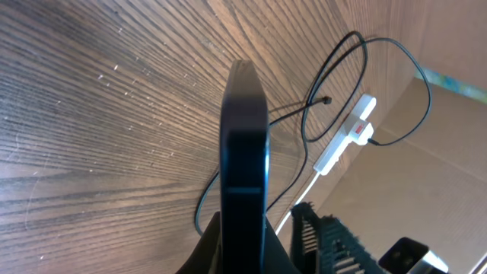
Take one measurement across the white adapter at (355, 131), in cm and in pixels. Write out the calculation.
Actual span ≈ 20.5 cm
Opposite edges: (326, 174), (376, 102)
Apparent span = √((376 − 326)² + (174 − 102)²) = 88 px
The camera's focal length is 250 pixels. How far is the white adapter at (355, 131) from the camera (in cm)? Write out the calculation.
Distance = focal length × actual span ÷ apparent span = 250 × 20.5 ÷ 88 = 58.2 cm
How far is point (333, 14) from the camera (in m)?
0.298
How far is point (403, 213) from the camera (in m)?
0.798
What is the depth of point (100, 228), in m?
0.219
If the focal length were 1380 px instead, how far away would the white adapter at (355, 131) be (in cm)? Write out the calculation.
Distance = focal length × actual span ÷ apparent span = 1380 × 20.5 ÷ 88 = 321.5 cm
